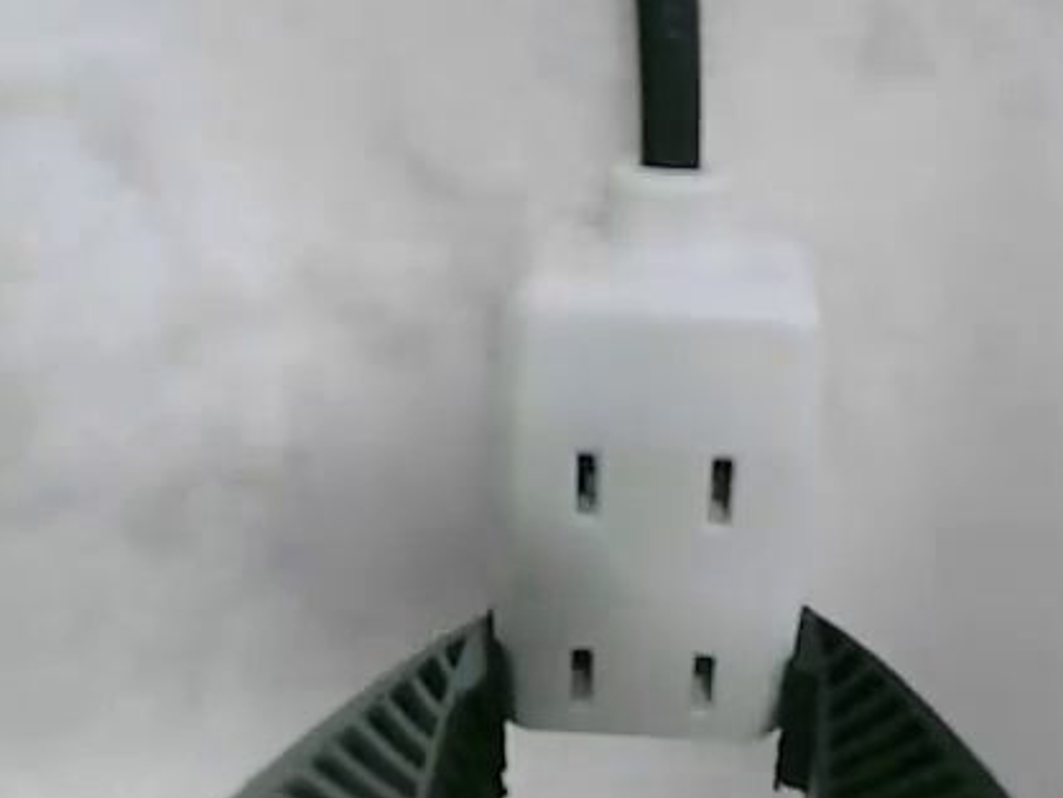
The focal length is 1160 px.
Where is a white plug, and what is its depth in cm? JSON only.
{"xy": [664, 358], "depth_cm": 10.0}
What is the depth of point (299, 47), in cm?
9.5
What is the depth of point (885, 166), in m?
0.102
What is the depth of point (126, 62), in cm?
9.6
